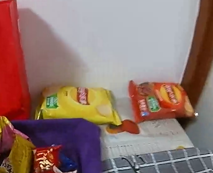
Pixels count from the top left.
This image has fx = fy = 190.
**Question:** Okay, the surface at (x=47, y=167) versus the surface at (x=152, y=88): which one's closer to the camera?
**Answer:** the surface at (x=47, y=167)

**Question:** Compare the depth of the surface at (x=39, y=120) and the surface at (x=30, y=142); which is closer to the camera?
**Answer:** the surface at (x=30, y=142)

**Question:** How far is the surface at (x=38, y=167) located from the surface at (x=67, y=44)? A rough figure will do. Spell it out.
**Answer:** twenty-nine centimetres

